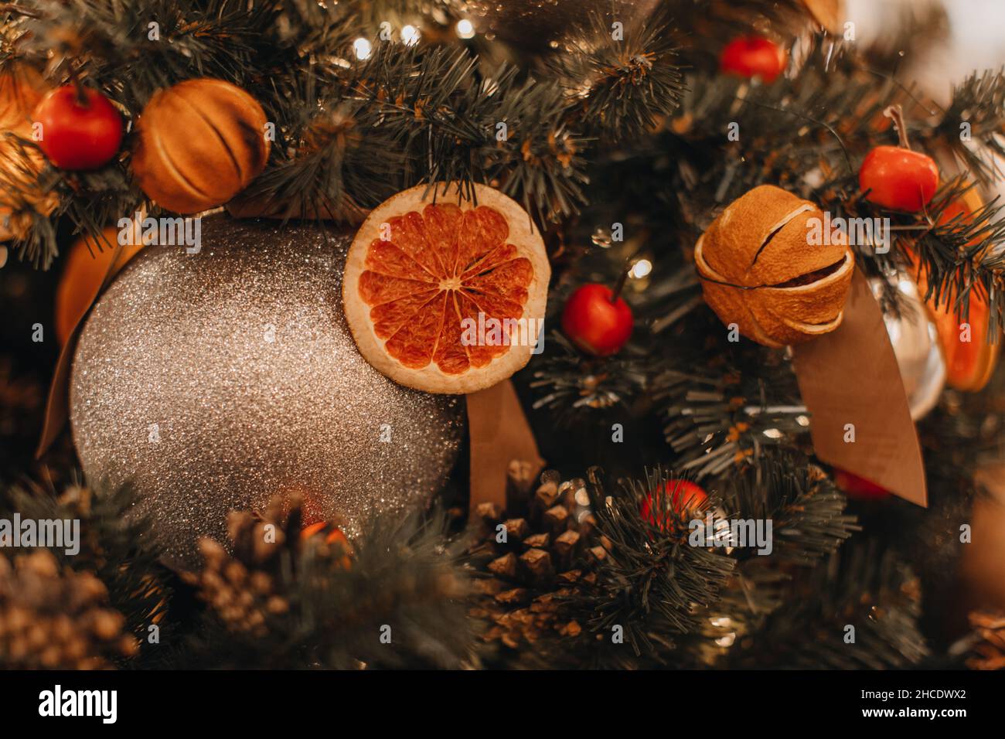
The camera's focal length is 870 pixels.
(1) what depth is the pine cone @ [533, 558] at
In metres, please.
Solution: approx. 0.296 metres
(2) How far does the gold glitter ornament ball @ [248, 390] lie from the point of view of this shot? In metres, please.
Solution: approx. 0.286 metres
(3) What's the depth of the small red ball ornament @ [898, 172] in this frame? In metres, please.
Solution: approx. 0.289 metres
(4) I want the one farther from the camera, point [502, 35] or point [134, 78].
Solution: point [502, 35]
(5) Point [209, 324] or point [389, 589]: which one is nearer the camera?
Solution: point [389, 589]
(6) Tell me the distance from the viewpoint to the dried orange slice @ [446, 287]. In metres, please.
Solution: approx. 0.302 metres
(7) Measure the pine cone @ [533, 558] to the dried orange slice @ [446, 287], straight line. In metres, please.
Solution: approx. 0.098 metres
